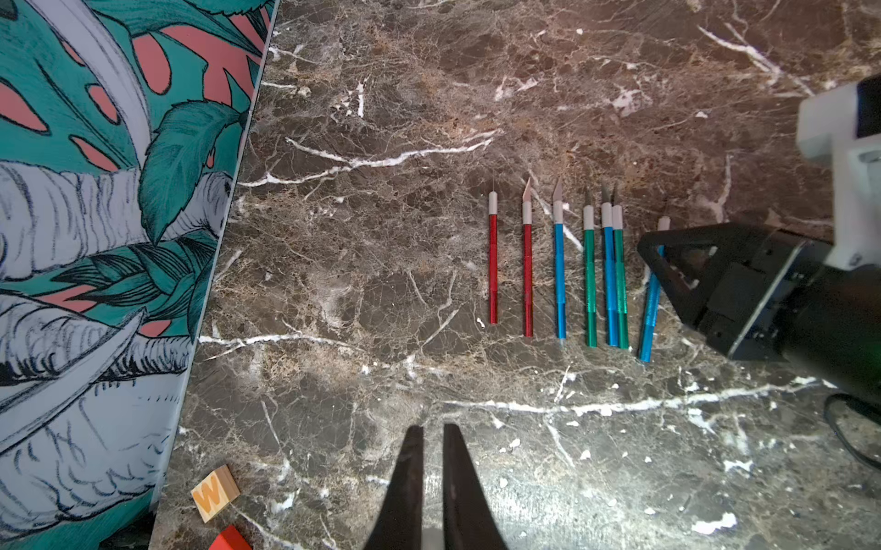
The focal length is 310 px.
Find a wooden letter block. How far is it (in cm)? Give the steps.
Pixel: (215, 491)
Opposite edges: (203, 479), (225, 505)
Size in the image = √((225 - 203)² + (505 - 479)²) = 34 px
True size ≈ 3.0 cm
Depth = focal length × true size / size in the image = 310 × 3.0 / 34 = 27.4 cm
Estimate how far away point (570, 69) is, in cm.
30.6
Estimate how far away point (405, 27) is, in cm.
34.8
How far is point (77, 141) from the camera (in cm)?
25.1
